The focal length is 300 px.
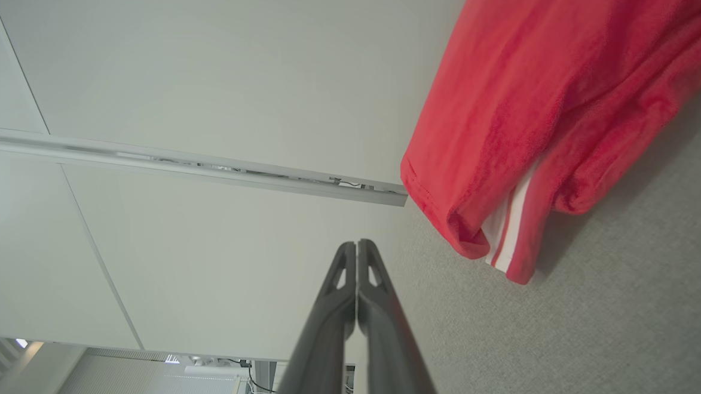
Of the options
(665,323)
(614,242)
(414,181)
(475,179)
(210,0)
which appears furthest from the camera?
(210,0)

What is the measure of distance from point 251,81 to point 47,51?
1.084 feet

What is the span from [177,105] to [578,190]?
59.1cm

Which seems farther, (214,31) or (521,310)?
(214,31)

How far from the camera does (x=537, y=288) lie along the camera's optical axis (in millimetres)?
195

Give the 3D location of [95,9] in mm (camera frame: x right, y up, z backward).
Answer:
(-386, 284, -455)

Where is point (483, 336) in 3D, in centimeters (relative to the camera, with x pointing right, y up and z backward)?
(11.0, -11.6, -23.4)

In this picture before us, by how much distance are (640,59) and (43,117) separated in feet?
2.70

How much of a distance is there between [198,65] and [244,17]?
10.8 centimetres

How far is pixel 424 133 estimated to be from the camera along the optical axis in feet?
0.86

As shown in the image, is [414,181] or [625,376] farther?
[414,181]

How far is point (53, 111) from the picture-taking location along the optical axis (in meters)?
0.54

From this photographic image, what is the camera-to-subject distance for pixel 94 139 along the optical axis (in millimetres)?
565

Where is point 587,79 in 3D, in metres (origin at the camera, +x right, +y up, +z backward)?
(0.126, 0.063, -0.158)

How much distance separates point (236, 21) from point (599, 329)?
56.3cm

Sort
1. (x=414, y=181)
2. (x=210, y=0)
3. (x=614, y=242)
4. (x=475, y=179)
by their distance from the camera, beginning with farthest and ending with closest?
(x=210, y=0), (x=414, y=181), (x=475, y=179), (x=614, y=242)

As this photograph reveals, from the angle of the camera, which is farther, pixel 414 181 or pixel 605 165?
pixel 414 181

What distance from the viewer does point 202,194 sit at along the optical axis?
0.63 metres

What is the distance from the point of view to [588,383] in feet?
0.49

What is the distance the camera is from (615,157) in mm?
155

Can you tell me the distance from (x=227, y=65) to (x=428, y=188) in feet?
1.40

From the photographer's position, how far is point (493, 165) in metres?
0.19

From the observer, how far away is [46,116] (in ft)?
1.78
